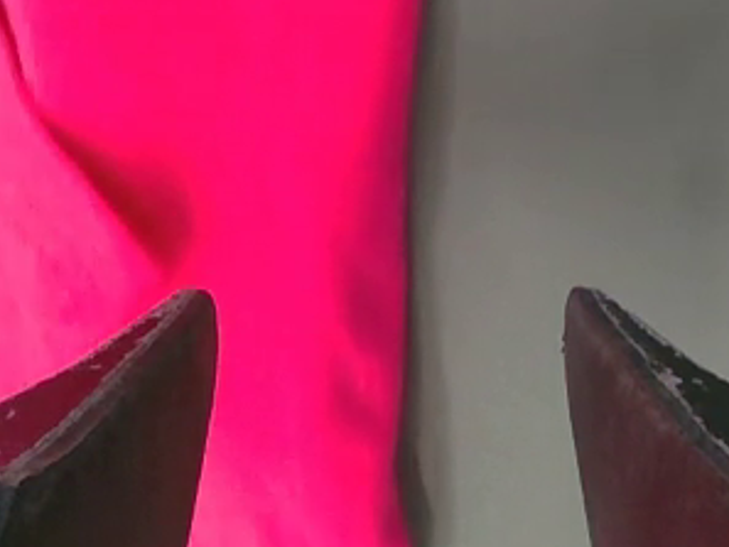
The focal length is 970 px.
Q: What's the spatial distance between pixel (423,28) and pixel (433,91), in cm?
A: 1.2 cm
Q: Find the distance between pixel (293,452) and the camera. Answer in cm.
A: 20.1 cm
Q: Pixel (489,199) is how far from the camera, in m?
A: 0.178 m
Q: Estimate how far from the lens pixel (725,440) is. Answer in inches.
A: 3.5 in
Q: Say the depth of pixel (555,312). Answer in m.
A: 0.180 m
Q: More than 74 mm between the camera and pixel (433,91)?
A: Yes
